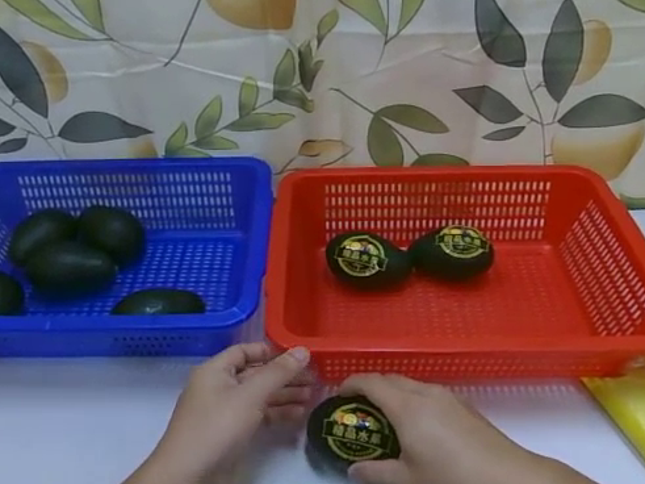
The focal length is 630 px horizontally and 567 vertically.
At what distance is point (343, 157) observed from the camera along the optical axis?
72.9 cm

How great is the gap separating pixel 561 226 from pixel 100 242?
50.7cm

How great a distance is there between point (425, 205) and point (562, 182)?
15.0 centimetres

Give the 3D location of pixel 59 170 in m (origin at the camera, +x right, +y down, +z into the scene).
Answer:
(-0.318, -0.095, 0.747)

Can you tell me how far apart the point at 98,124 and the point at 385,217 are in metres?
0.346

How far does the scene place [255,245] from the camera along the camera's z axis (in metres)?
0.610

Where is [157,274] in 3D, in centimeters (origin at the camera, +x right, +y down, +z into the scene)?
(-18.8, 4.1, 72.2)

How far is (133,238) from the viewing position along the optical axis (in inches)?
27.78

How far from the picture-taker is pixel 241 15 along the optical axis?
23.27 inches

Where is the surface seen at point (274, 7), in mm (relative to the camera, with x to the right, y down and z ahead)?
(-46, -251, 586)

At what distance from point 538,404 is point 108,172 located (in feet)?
1.793

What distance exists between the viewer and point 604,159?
73.6 cm

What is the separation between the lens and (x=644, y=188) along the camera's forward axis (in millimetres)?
779

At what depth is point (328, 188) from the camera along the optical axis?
27.53 inches

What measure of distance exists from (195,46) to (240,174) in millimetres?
174

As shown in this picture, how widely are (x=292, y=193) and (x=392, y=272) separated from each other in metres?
0.140

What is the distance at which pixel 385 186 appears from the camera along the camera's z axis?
713mm

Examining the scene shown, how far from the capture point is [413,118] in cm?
68.4
